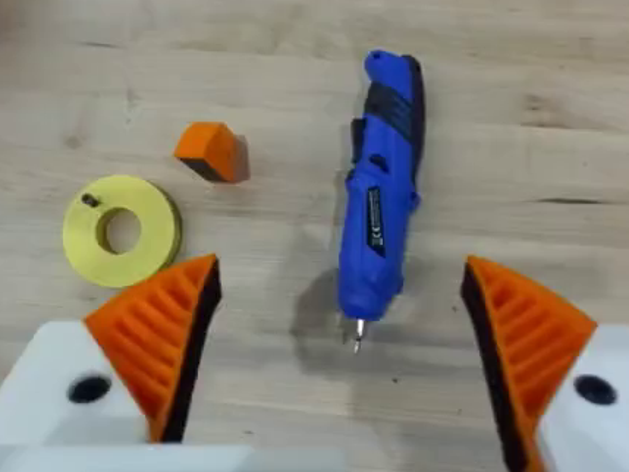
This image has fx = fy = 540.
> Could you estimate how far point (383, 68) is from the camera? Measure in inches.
16.0
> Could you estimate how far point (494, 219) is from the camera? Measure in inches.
16.7
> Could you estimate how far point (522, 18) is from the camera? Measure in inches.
17.3
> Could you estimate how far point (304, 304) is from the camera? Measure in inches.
16.8
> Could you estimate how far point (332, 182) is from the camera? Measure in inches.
17.1
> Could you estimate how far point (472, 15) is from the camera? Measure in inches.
17.4
